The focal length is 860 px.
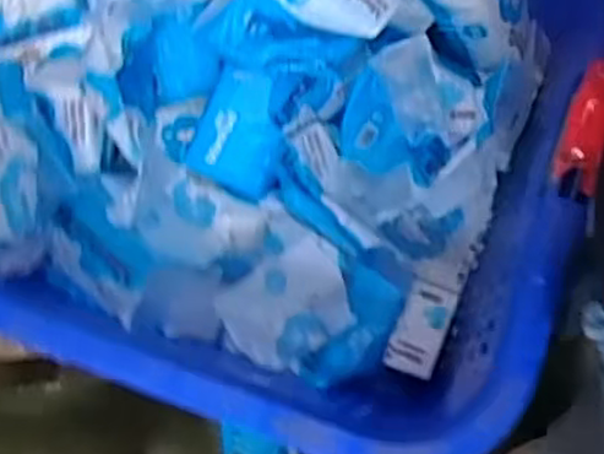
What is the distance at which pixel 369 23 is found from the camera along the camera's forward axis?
0.692 m

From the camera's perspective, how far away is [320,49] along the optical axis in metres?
0.731

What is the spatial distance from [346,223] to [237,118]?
0.462ft

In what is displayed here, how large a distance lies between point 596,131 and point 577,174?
0.042 metres

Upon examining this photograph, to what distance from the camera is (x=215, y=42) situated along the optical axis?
73.0cm

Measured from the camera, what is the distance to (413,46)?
2.283 feet

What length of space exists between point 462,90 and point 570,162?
0.157 metres

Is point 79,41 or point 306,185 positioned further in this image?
point 79,41

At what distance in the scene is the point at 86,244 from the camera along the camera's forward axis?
731 mm

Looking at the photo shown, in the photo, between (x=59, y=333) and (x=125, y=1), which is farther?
(x=125, y=1)

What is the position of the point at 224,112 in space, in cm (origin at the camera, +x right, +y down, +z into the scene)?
(-6.8, -10.2, 77.0)

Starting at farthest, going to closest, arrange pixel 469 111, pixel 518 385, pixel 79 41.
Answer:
pixel 79 41
pixel 469 111
pixel 518 385

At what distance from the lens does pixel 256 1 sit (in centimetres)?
71.3

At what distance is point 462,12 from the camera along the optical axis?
2.361ft

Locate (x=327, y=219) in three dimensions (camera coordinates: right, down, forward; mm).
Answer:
(22, -7, 715)

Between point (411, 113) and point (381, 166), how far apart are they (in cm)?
6.6

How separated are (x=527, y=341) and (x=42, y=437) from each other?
1004 mm

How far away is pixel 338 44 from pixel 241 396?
1.102 feet

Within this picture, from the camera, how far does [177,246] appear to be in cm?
74.2

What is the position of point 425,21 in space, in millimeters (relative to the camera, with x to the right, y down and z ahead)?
(112, -187, 772)

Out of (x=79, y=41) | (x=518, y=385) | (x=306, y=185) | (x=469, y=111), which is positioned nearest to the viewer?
(x=518, y=385)

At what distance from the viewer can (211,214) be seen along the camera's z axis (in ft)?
2.528

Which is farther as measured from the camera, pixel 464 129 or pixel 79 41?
pixel 79 41
